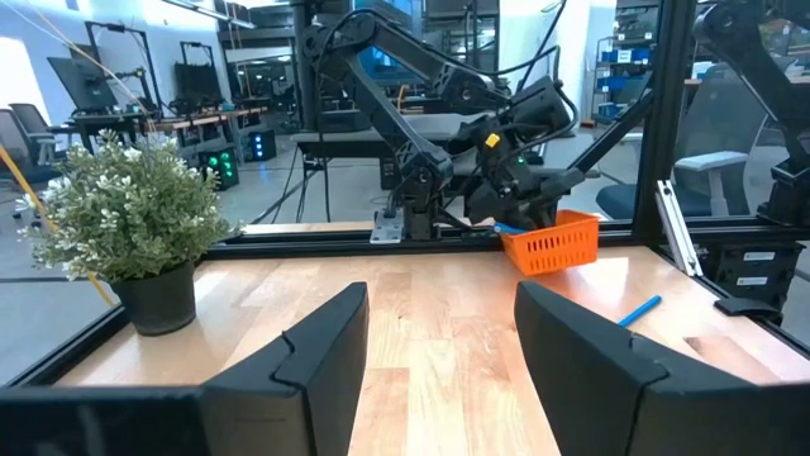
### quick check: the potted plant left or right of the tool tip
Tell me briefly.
Easy: left.

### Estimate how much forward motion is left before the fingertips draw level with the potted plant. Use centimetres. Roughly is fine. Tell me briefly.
About 27 cm along the axis.

